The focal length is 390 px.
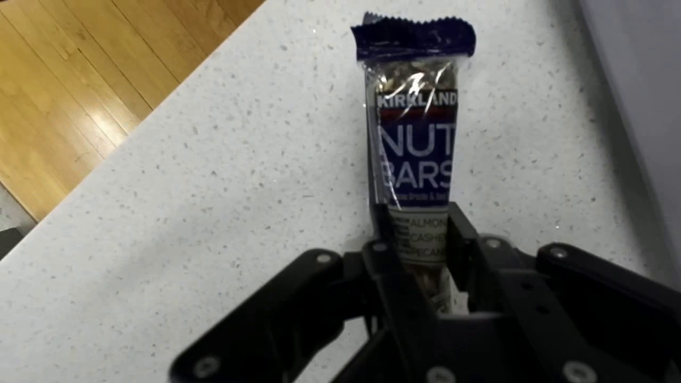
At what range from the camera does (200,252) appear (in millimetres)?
232

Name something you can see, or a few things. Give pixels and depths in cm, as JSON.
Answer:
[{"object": "nut bar", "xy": [415, 155], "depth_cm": 14.3}]

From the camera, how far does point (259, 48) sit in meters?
0.199

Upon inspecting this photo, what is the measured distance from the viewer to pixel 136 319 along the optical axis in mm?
250

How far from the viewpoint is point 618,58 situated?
162mm

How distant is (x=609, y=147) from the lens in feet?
0.610

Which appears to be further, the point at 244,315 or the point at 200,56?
the point at 200,56

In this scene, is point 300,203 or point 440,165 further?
point 300,203

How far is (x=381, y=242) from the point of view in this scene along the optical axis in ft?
0.428

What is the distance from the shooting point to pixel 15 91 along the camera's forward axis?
117.6 cm

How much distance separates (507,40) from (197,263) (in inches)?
8.18

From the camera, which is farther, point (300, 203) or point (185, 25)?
point (185, 25)

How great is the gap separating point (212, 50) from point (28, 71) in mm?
583

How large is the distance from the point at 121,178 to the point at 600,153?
0.258m

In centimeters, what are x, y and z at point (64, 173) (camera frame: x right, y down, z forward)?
(-88.1, -4.2, 122.2)

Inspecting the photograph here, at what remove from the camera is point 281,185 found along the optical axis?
21.5 cm

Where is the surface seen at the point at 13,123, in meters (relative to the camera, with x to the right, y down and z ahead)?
(-1.023, -0.198, 1.202)

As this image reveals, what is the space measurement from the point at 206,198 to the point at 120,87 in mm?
1114
